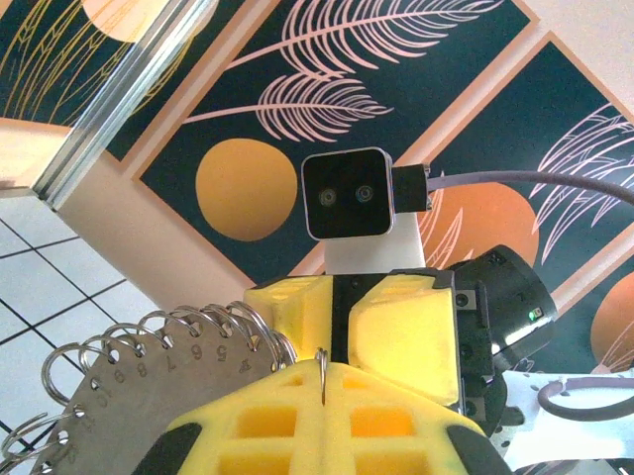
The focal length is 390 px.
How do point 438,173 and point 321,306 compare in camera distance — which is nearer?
point 321,306

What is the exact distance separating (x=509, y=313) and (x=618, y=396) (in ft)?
0.57

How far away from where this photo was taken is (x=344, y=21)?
0.61 metres

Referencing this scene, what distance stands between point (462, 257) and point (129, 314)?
0.54 m

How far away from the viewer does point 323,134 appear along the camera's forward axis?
648 mm

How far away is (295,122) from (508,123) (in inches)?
13.47

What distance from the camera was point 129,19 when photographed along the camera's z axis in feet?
1.82

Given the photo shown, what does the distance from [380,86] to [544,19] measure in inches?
10.26

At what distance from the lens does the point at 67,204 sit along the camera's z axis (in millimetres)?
703

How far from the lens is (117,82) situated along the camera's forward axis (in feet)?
2.05

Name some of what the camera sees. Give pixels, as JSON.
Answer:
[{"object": "flat numbered metal plate", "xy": [139, 396]}]

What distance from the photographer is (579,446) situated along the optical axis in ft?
0.93

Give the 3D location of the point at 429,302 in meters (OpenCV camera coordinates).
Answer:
(0.033, 0.018, 0.111)

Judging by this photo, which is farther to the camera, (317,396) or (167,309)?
(167,309)

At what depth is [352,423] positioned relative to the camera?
0.07m

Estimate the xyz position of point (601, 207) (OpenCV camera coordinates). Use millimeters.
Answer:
(468, -53, 634)

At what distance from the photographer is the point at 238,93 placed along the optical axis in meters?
0.65
